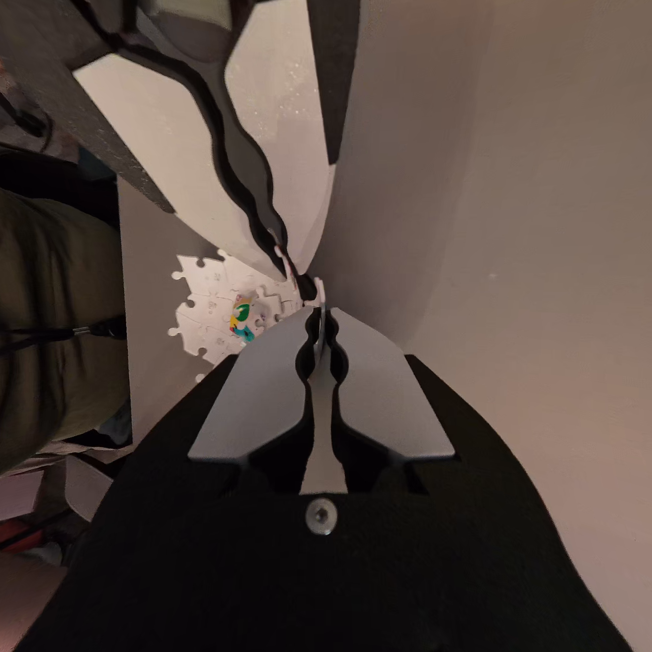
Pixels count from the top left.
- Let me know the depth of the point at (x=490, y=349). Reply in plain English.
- The point at (x=490, y=349) sits about 14.7 centimeters away.
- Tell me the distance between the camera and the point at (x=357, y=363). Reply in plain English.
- Roughly 9.2 centimeters.
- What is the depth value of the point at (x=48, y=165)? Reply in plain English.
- I'd say 45.3 centimeters.
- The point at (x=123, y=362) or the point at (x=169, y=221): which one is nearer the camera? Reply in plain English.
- The point at (x=169, y=221) is closer to the camera.
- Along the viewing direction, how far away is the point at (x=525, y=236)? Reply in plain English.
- It's roughly 14.0 centimeters from the lens.
